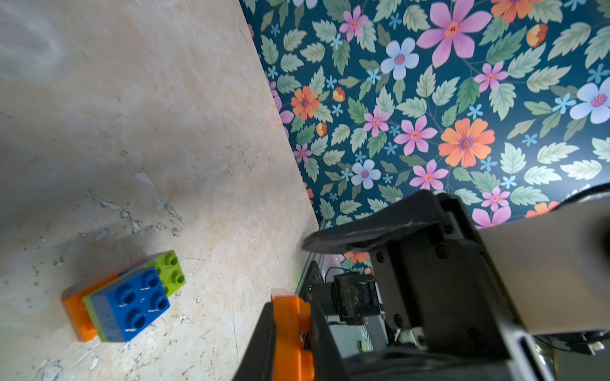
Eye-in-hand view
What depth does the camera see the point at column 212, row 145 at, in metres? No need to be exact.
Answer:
0.33
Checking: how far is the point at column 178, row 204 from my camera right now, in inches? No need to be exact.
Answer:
10
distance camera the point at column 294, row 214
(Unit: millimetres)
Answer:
555
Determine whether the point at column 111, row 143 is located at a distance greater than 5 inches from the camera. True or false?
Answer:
True
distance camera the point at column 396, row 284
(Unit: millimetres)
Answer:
136
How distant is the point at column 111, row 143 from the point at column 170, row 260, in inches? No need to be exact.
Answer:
5
